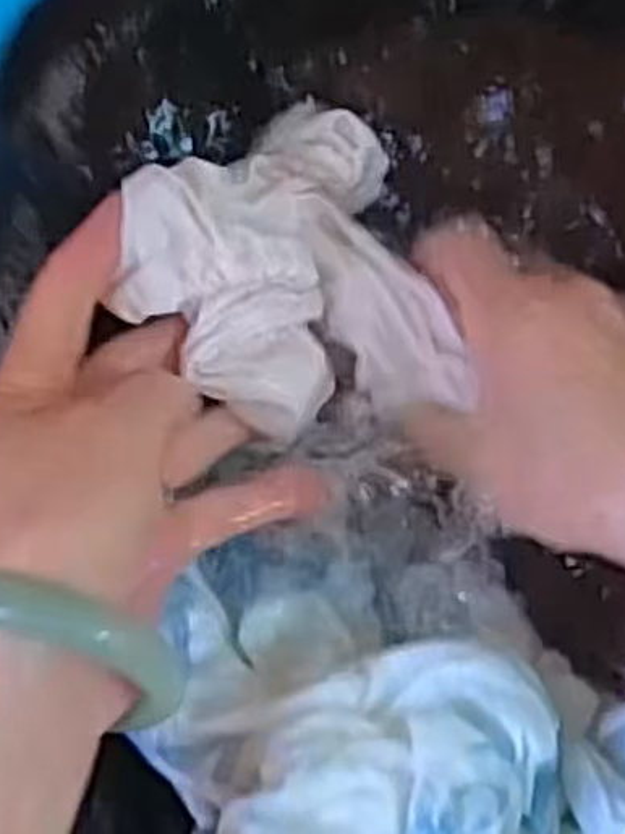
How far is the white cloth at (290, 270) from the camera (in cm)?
38.0
